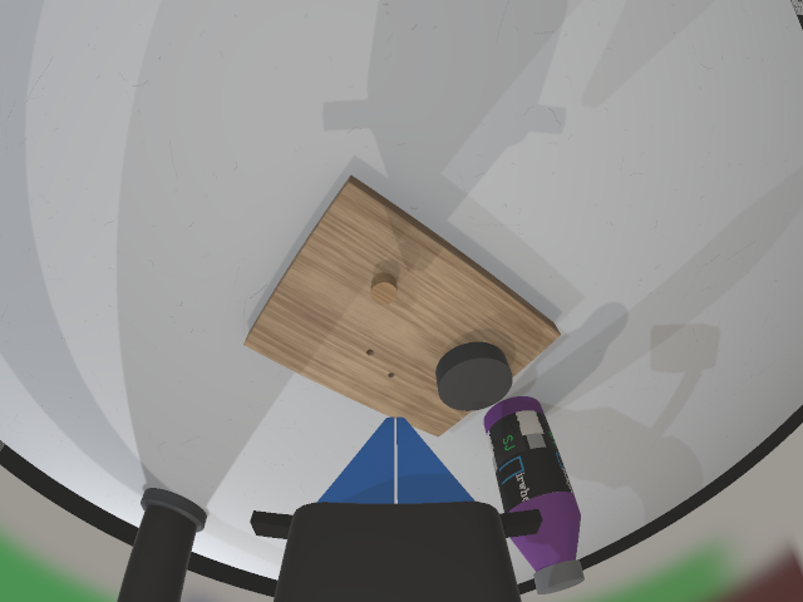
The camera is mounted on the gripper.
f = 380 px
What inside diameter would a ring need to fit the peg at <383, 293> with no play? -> 13 mm
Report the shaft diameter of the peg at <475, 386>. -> 47 mm
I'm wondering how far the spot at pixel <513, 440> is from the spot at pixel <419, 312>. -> 118 mm
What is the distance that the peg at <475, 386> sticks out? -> 15 mm
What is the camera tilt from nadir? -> 33°
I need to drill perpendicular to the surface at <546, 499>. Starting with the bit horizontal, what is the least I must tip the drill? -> 0°
